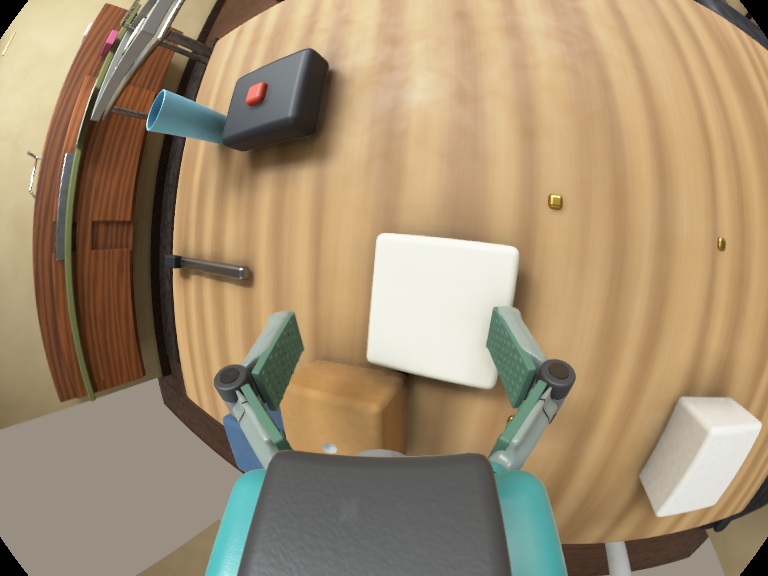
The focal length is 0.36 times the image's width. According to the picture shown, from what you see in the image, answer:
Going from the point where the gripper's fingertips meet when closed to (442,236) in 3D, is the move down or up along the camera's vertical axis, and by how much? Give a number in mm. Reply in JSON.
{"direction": "up", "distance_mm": 54}

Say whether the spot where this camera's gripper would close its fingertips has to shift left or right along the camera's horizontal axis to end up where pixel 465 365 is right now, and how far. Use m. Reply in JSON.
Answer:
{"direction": "right", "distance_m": 0.042}

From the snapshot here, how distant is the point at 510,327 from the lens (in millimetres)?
110

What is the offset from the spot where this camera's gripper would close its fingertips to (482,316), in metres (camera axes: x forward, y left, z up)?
(0.009, -0.049, 0.005)

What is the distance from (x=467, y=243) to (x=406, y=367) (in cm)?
8.2

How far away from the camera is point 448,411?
0.601 feet

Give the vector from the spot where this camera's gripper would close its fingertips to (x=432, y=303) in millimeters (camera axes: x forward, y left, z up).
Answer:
(20, -23, 12)

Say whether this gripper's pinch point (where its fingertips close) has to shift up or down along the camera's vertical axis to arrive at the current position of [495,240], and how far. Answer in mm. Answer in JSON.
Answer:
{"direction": "up", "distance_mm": 50}

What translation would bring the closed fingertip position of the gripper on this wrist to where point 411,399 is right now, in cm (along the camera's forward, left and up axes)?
(5.9, -1.6, -6.3)

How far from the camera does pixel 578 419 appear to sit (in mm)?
145

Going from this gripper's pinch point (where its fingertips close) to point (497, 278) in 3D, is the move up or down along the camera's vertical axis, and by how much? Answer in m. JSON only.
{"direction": "up", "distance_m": 0.026}

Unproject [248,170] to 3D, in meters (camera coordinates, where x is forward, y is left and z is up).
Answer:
(0.235, 0.135, 0.117)

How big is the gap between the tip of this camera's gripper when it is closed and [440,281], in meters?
0.039

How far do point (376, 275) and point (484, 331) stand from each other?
7.1 cm

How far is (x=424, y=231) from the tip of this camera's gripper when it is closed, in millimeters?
74

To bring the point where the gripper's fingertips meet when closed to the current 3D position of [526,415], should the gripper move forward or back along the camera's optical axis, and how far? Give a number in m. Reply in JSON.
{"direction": "back", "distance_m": 0.064}

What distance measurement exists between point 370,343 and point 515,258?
10.1cm

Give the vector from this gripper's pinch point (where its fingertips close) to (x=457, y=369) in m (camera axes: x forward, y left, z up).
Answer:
(0.018, -0.038, -0.027)

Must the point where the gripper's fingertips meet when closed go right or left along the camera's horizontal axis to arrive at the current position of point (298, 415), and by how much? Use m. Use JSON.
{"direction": "left", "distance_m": 0.063}

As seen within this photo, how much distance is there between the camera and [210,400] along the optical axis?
31.4 centimetres
